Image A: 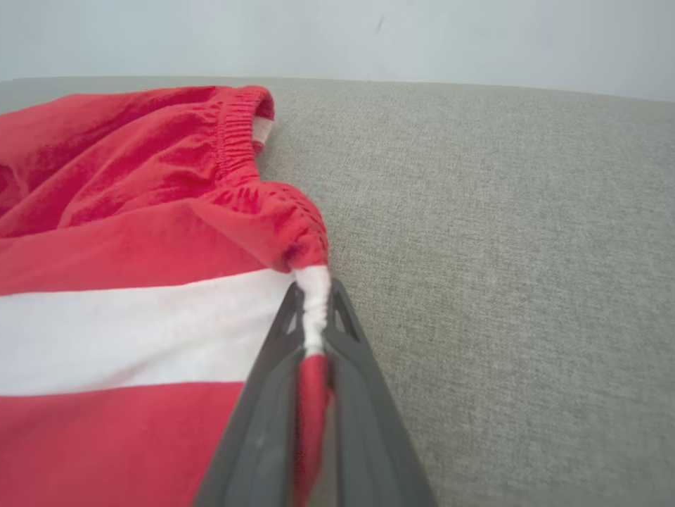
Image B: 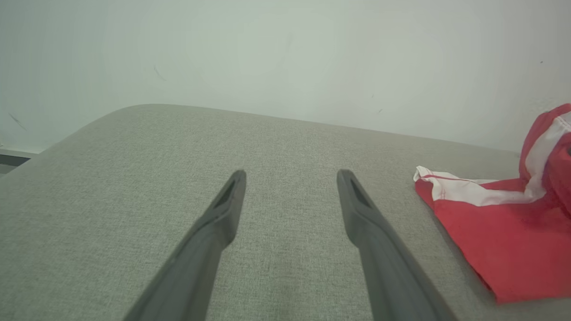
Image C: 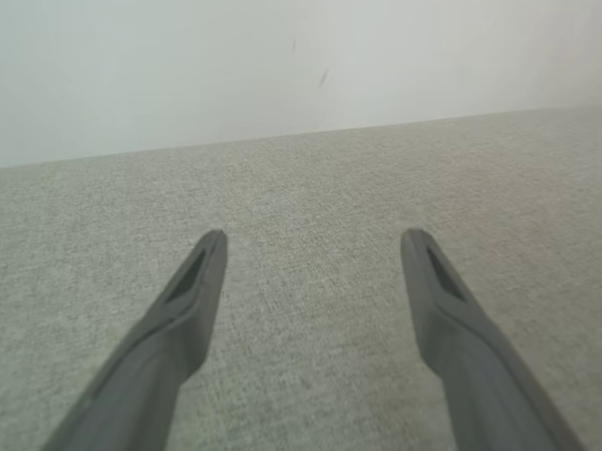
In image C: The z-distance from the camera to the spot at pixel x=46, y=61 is 367 mm.
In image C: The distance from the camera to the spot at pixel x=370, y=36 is 465 mm.
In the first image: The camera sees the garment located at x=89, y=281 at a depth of 128 mm.
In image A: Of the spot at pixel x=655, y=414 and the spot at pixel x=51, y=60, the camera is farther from the spot at pixel x=51, y=60.
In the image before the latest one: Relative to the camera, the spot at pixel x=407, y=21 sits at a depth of 510 mm.
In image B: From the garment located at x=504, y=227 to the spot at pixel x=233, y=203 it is 293 mm.
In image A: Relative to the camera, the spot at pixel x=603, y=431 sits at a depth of 104 mm.
